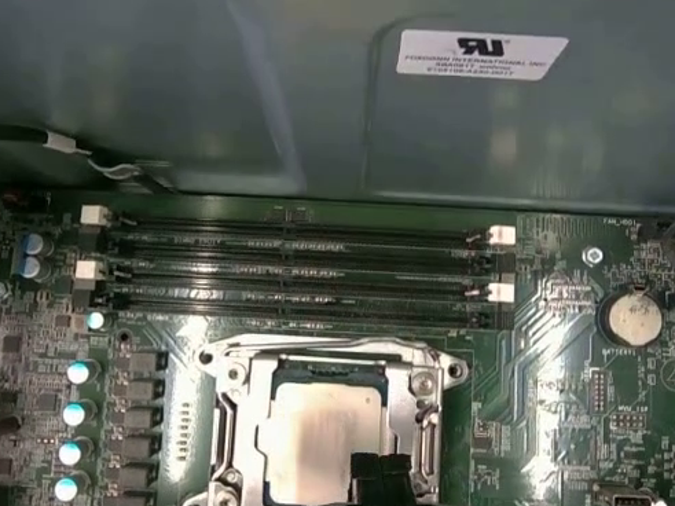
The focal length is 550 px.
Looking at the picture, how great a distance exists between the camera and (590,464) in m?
0.198

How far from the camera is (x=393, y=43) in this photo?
10.3 centimetres

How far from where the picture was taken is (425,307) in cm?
20.5

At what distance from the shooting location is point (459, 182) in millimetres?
188

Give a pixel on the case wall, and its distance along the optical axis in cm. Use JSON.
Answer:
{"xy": [325, 70], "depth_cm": 11.5}

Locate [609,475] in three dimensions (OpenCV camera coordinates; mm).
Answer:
(101, 83, 197)

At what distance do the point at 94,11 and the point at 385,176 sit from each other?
4.26 inches

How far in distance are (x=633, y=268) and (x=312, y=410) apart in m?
0.134

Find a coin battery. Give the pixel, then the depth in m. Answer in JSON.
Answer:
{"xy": [633, 318], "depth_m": 0.199}

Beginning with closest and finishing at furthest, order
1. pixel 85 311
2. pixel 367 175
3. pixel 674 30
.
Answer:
pixel 674 30, pixel 367 175, pixel 85 311

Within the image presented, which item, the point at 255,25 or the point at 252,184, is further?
the point at 252,184

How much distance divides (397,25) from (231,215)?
0.129m

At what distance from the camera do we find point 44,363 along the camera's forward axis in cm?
20.6

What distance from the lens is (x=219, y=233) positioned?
0.211 metres

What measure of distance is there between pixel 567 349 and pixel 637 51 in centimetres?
13.2

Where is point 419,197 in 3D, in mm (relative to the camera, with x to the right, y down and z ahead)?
(31, -21, 207)

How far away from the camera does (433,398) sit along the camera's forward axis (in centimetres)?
19.7

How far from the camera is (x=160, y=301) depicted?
20.7 cm

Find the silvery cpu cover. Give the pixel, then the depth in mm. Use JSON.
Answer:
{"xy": [234, 395], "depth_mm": 201}

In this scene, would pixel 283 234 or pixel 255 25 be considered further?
pixel 283 234
